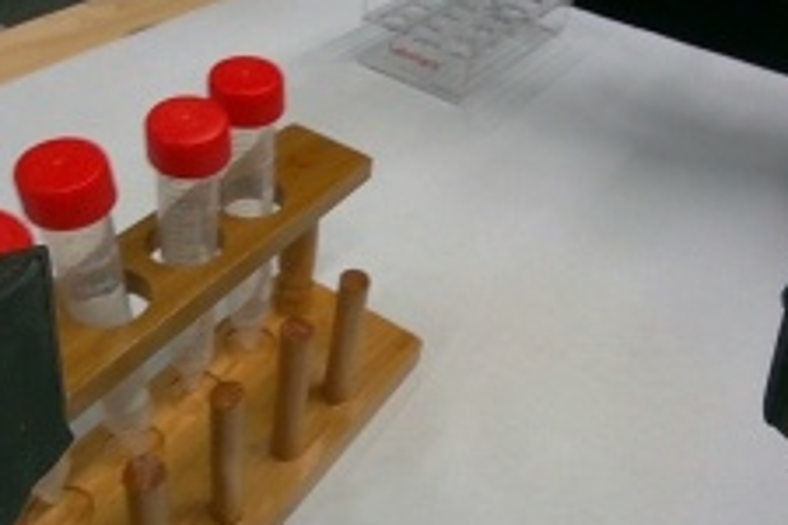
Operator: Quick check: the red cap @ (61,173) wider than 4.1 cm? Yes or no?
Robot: No.
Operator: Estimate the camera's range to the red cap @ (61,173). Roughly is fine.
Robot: About 17 cm.
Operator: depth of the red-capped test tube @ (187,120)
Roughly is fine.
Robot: About 18 cm.
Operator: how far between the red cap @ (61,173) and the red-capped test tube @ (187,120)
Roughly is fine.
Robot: About 3 cm.
